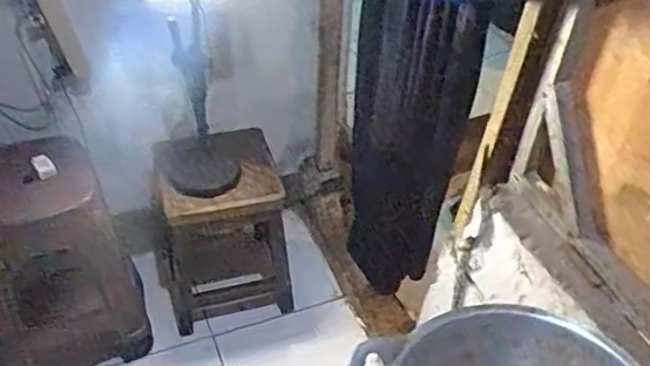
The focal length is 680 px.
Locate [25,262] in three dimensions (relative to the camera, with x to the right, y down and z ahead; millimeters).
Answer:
(-770, 204, 1745)

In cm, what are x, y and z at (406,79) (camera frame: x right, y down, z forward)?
(21.2, -27.0, 177.7)

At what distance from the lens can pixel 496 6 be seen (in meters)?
1.287

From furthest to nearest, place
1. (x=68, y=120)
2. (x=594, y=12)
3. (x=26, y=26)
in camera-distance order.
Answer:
(x=68, y=120), (x=26, y=26), (x=594, y=12)

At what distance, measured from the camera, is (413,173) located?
2.006 metres

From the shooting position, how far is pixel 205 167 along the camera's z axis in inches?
68.88

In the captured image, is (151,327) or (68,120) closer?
(68,120)

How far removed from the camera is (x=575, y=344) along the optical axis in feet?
2.608

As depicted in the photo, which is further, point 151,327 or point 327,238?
point 327,238

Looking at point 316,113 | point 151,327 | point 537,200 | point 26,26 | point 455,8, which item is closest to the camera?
point 537,200

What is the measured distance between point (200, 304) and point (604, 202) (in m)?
1.230

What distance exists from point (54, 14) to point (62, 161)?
359mm

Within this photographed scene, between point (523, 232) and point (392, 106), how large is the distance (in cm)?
85.7

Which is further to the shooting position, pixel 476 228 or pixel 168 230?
pixel 168 230

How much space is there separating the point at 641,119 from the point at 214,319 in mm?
1339

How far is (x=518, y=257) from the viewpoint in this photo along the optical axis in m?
1.152

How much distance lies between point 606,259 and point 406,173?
1.010 m

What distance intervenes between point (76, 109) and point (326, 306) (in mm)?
896

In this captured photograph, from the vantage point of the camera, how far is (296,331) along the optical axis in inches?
76.22

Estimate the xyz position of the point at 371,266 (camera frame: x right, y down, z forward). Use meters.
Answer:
(0.141, 0.255, 2.065)

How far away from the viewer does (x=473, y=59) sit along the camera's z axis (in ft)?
4.891

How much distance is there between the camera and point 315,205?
2.281 metres

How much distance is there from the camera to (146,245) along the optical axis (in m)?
1.827
